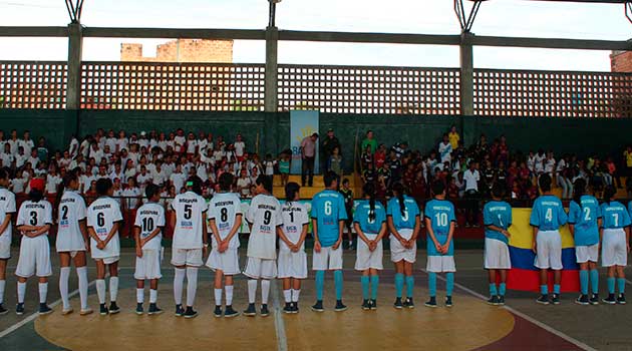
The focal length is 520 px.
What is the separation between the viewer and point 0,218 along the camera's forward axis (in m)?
7.86

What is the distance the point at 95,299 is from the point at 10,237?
164 centimetres

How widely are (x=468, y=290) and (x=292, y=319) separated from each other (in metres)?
3.99

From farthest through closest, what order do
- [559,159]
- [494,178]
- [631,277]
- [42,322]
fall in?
[559,159] > [494,178] > [631,277] > [42,322]

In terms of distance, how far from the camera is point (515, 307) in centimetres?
830

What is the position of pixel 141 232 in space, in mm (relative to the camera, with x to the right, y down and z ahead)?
(-2564, 835, 7734)

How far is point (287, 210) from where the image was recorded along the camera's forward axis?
8008 mm

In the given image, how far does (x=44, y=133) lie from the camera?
69.8 ft

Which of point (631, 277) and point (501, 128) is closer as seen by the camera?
point (631, 277)

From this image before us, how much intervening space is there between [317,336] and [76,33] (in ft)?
63.1

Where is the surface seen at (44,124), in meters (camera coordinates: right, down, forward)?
(-10.98, -2.05, 21.23)

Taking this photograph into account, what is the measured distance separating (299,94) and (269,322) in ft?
52.4

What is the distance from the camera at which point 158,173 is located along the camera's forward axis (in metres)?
17.8

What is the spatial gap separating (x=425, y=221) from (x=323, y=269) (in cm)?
183

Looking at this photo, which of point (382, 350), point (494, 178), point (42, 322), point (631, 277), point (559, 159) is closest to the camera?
point (382, 350)

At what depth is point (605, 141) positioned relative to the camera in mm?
22969

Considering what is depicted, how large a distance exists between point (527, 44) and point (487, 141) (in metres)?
4.58

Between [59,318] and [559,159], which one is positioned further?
[559,159]

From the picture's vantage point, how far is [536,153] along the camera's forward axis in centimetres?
2202

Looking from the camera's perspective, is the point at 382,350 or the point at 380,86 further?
the point at 380,86

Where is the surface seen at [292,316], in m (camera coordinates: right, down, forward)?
(-0.34, 2.02, 7.54)

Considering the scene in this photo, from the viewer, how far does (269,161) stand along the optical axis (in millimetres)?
19188

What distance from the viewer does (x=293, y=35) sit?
21.6 meters
